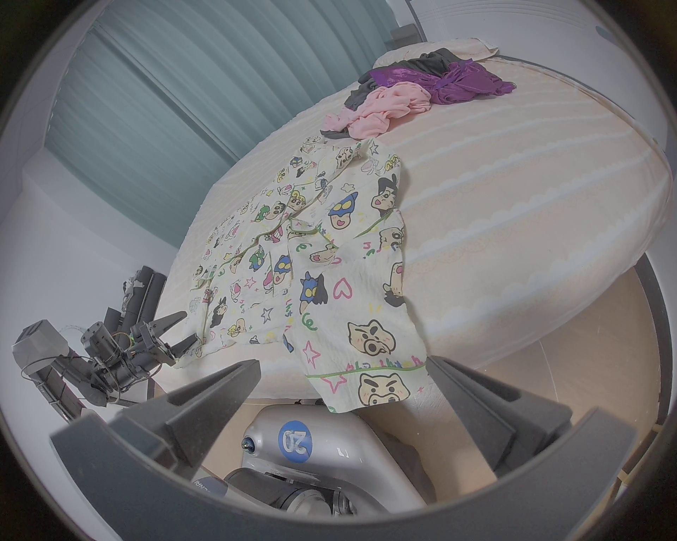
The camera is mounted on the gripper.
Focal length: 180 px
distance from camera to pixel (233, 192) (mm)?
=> 703 mm
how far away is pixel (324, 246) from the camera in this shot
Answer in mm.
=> 247 mm
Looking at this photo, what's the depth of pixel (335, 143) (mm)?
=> 412 mm
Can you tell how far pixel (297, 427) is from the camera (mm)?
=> 315 mm
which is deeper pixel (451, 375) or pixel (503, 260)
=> pixel (503, 260)
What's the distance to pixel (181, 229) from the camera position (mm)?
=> 1798 mm
